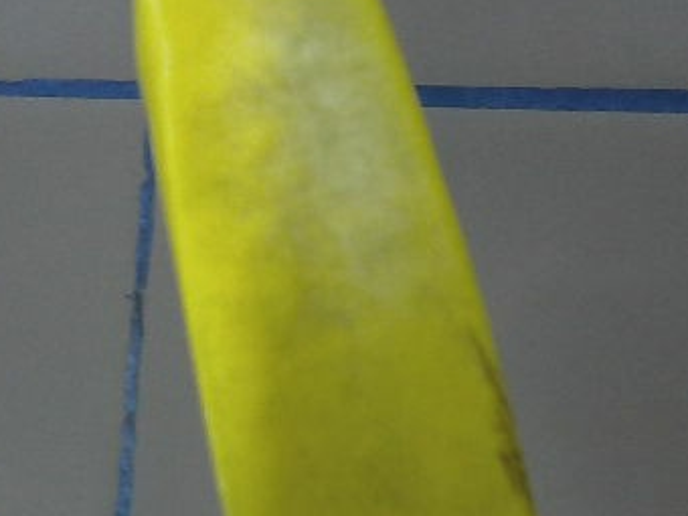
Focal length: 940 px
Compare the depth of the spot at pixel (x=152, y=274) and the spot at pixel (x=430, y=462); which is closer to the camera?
That's the spot at pixel (x=430, y=462).
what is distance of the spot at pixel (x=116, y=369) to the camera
The spot at pixel (x=116, y=369) sits about 50.3 cm away.
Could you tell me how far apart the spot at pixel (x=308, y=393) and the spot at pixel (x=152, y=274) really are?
Just about 38.3 cm.
